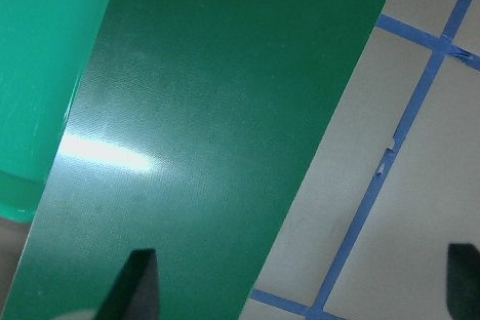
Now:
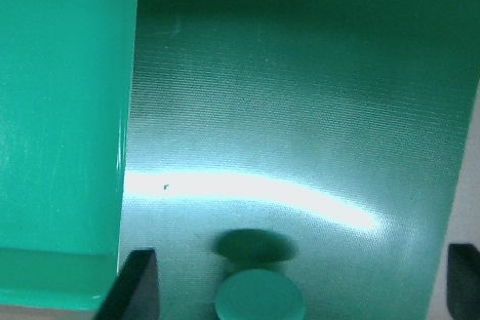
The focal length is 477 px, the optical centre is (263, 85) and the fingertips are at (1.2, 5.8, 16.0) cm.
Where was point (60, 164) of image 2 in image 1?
[20, 102]
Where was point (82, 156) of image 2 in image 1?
[39, 100]
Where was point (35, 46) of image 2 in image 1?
[24, 8]
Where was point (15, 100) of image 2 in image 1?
out of view
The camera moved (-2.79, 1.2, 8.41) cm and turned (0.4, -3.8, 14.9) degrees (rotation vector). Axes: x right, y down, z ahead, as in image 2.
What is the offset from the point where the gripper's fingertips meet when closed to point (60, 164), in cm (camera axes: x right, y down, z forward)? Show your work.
Match in image 1: (20, 102)
Lens distortion: small, but there's too little parallax to triangulate reliably
Estimated depth ≈ 28.2 cm
Right of the camera = (x − centre x) × depth / focal length = (60 − 263) × 28.2 / 477 = -12.0 cm
Down from the camera = (y − centre y) × depth / focal length = (164 − 85) × 28.2 / 477 = 4.7 cm
Offset = (right, down, depth) − fingertips = (-12.0, 4.7, 28.2) − (1.2, 5.8, 16.0) = (-13.2, -1.1, 12.2) cm
Is that point where the fingertips would close? no
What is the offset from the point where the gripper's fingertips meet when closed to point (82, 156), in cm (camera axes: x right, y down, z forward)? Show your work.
Match in image 1: (39, 100)
Lens distortion: small
Corrected for the turn = (39, 100) rotated by (-0.4, 3.8, -14.9) degrees = (87, 154)
Parallax in x = 87 − 82 = 5 px, too small to triangulate
Estimated depth ≈ 28.2 cm
Right of the camera = (x − centre x) × depth / focal length = (82 − 263) × 28.2 / 477 = -10.7 cm
Down from the camera = (y − centre y) × depth / focal length = (156 − 85) × 28.2 / 477 = 4.2 cm
Offset = (right, down, depth) − fingertips = (-10.7, 4.2, 28.2) − (1.2, 5.8, 16.0) = (-11.9, -1.6, 12.2) cm
Is that point where the fingertips would close? no
